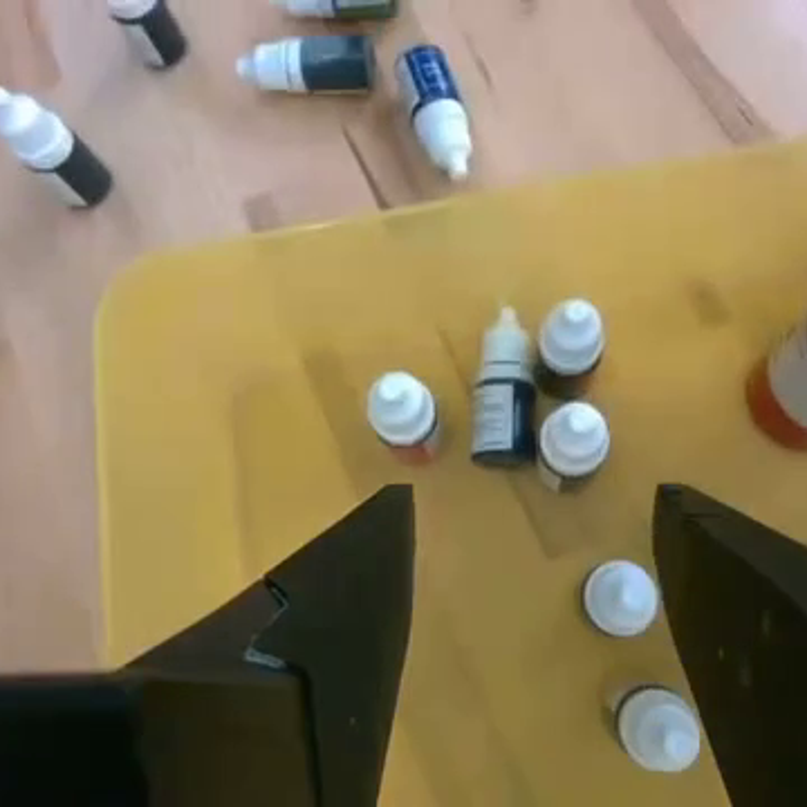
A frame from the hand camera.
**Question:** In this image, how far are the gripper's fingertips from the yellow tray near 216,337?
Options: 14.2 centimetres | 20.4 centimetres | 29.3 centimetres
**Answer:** 14.2 centimetres

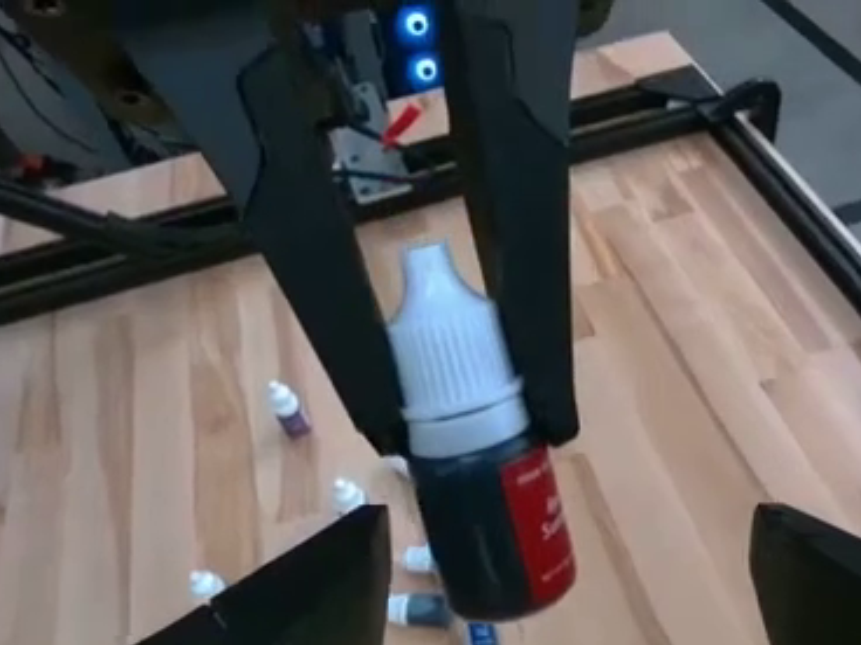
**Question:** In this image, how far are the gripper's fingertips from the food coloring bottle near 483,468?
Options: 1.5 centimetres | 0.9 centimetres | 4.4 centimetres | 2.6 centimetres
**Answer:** 2.6 centimetres

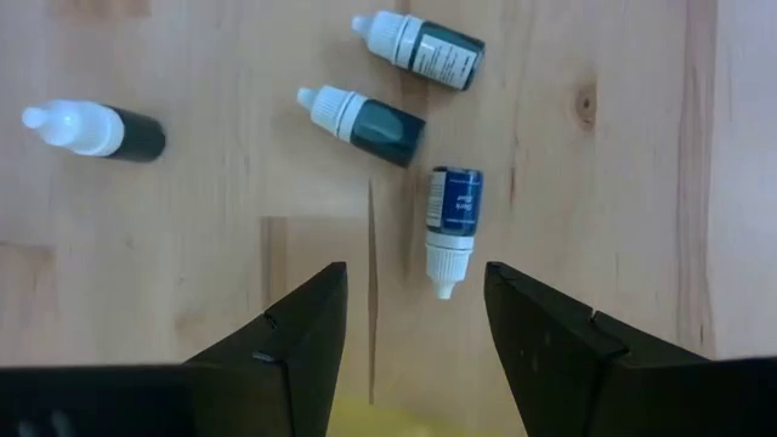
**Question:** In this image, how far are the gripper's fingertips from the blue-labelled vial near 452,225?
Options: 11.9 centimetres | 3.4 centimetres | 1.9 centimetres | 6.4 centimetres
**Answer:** 3.4 centimetres

